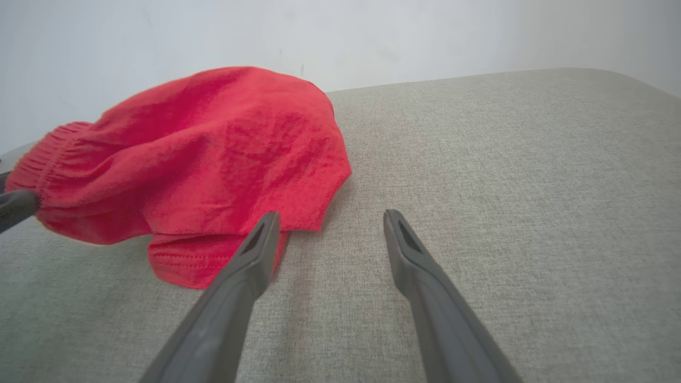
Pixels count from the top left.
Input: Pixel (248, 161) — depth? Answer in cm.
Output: Approximately 14.5 cm.
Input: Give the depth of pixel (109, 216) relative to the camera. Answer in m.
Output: About 0.143 m.
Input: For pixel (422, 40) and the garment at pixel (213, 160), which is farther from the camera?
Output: My answer is pixel (422, 40).
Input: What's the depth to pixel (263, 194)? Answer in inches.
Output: 6.0 in.
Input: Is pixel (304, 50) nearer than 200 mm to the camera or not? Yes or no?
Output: no
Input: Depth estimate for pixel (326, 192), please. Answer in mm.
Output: It's 155 mm away.
